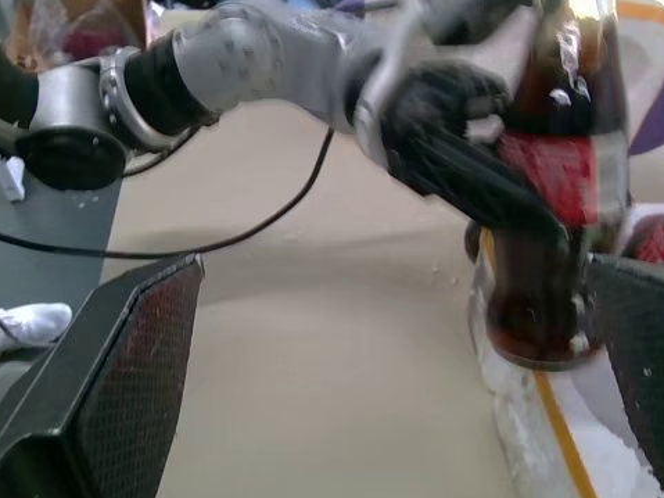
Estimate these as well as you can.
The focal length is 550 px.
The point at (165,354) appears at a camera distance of 81 mm.
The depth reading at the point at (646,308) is 85 mm.
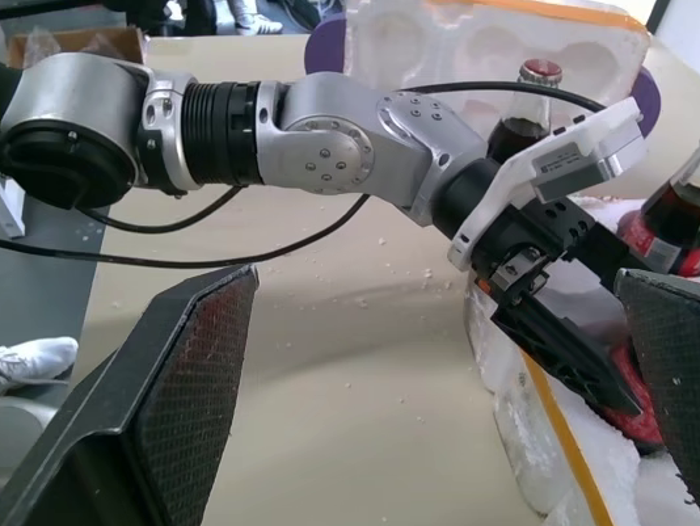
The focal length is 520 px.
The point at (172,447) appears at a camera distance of 66 mm.
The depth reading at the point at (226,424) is 86 mm.
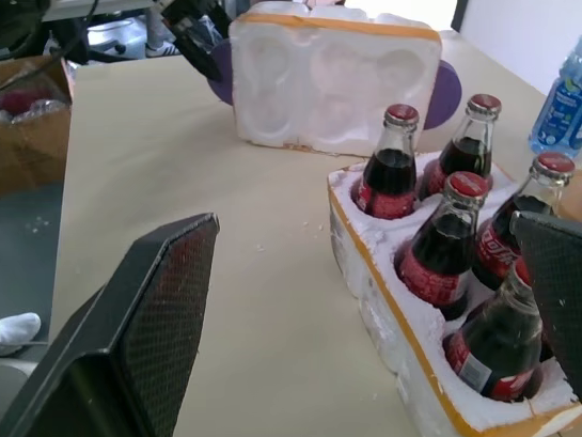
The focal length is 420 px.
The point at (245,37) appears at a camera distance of 488 mm.
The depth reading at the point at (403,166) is 360 mm.
